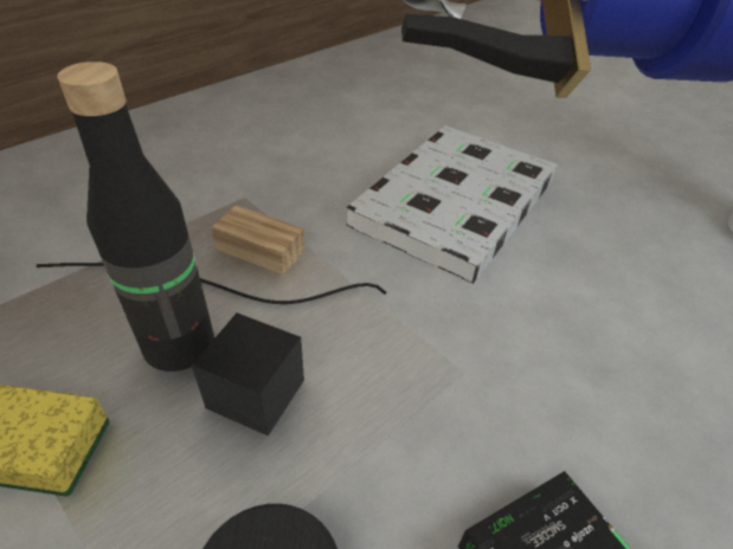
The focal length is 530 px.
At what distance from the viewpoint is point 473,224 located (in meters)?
0.552

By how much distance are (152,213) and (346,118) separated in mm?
467

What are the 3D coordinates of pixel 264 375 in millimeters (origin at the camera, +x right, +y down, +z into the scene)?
(-70, 70, 363)

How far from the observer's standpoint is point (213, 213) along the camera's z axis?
58.5 cm

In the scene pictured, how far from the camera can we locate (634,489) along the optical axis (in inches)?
14.64

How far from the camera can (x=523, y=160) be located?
648mm

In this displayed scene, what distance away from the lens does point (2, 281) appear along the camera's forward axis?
0.497 metres

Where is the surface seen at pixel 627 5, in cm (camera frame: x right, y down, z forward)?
(11.6, -12.0, 24.2)

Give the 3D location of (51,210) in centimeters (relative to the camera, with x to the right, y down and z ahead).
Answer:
(-34.1, -7.0, 57.8)

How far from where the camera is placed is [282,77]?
84.3 centimetres

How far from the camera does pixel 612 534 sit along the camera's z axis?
1.045 feet

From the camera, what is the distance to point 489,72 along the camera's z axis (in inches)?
35.06

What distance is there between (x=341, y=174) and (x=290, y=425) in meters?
0.348

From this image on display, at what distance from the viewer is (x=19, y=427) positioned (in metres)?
0.352
